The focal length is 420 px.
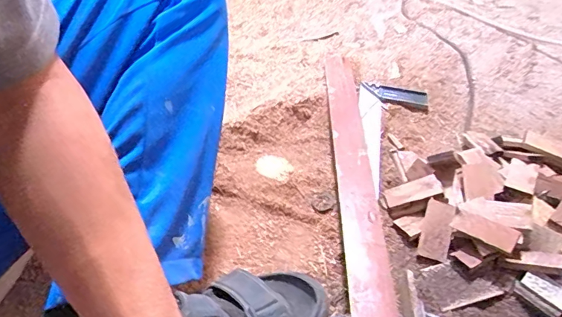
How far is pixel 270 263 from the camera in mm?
540

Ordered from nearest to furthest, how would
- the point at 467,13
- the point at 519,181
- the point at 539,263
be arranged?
the point at 539,263
the point at 519,181
the point at 467,13

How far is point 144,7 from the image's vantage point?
44.2 centimetres

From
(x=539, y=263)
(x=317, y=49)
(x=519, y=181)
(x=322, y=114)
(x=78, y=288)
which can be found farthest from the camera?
(x=317, y=49)

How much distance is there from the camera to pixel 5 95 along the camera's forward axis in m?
0.247

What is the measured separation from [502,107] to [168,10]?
65.4cm

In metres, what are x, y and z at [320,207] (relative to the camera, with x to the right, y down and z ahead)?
(0.057, 0.071, 0.609)

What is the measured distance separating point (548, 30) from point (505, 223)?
2.395 feet

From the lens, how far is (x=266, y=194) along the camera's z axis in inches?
24.57

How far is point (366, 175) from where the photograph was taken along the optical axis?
24.37 inches

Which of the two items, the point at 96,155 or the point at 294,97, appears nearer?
the point at 96,155

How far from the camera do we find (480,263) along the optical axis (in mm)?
526

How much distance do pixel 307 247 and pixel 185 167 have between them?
21.4cm

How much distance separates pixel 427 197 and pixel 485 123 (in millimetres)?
275

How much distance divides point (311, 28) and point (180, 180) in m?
0.733

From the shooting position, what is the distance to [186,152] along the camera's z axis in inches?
17.21

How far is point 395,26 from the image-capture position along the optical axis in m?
1.046

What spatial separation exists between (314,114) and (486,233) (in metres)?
0.360

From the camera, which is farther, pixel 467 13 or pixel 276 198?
pixel 467 13

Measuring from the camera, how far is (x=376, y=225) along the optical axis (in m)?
0.541

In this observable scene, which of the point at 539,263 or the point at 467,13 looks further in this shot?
the point at 467,13

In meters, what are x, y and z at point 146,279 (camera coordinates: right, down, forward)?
(-0.086, 0.077, 0.271)

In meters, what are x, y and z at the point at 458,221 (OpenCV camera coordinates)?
(0.231, 0.082, 0.550)
